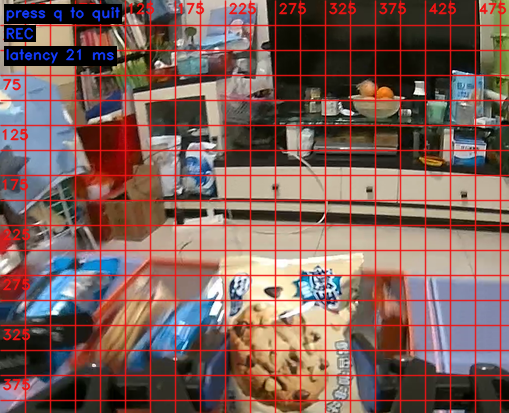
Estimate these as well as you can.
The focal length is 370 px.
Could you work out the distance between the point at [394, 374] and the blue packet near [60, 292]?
About 190 mm.
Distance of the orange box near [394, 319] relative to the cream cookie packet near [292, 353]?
About 188 mm.
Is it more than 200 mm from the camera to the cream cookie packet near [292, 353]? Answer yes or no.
No.
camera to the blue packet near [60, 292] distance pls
About 197 mm.
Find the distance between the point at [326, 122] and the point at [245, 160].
About 413 mm.
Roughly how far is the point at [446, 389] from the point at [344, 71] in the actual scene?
About 1758 mm.
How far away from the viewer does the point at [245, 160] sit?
About 1705 mm.
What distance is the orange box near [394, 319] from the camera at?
About 272 mm.
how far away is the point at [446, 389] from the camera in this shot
About 76 mm.
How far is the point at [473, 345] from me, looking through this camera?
About 348 mm.
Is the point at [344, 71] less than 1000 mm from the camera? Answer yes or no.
No.
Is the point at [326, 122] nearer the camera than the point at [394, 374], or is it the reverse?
The point at [394, 374].
